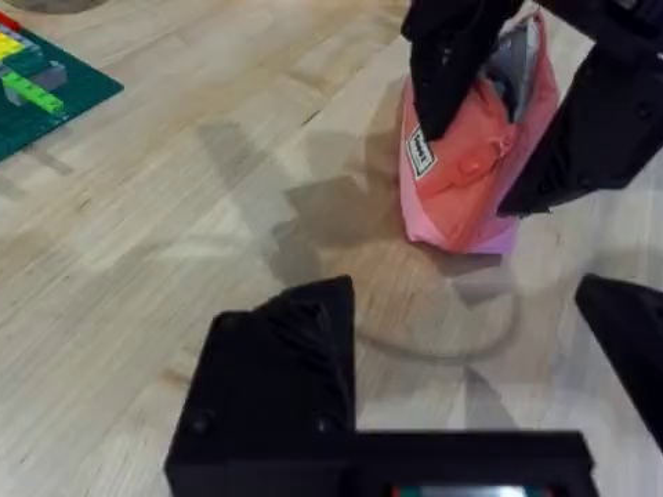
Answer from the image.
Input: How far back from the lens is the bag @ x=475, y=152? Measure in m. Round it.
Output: 0.28 m.
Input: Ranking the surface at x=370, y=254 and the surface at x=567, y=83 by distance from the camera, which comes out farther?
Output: The surface at x=567, y=83.
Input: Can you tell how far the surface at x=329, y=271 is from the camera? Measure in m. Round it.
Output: 0.31 m.
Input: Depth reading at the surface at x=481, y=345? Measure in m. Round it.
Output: 0.30 m.
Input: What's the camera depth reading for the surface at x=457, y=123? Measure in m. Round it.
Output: 0.30 m.
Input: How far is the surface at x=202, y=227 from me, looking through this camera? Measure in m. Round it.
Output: 0.31 m.
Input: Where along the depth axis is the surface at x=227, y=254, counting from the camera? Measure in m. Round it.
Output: 0.30 m.
